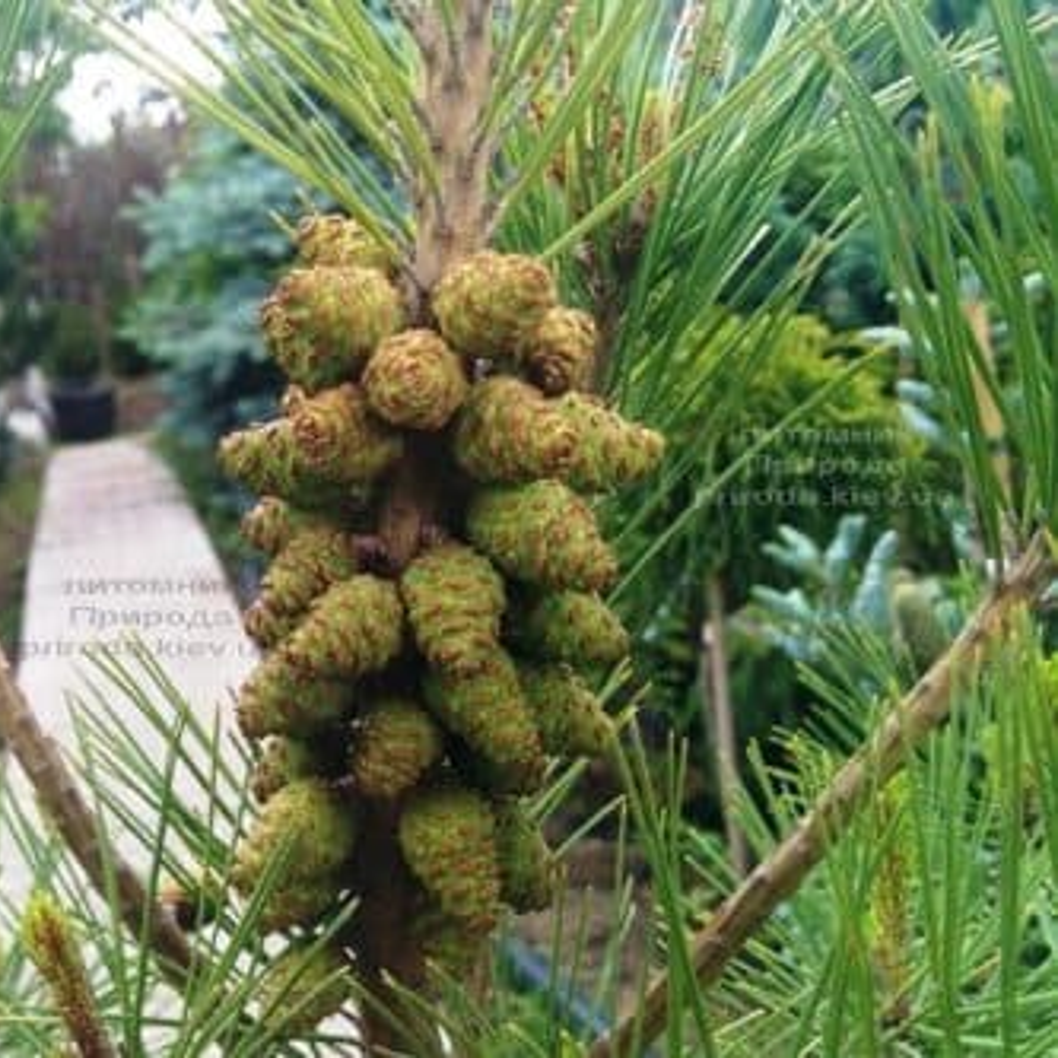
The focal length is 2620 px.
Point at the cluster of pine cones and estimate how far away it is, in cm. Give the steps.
Pixel: (446, 617)
Edges: (325, 1011), (465, 262)
Span in pixels = √((465 − 325)² + (1011 − 262)²) = 762 px
True span ≈ 16.7 cm
Depth = focal length × true span / span in pixels = 2620 × 16.7 / 762 = 57.4 cm
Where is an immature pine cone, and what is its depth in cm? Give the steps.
Pixel: (455, 853)
Edges: (430, 792), (484, 932)
Span in pixels = √((484 − 430)² + (932 − 792)²) = 150 px
True span ≈ 3.3 cm
Depth = focal length × true span / span in pixels = 2620 × 3.3 / 150 = 57.6 cm
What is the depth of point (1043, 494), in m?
0.57
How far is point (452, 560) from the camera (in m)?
0.57
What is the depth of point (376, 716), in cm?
58.1
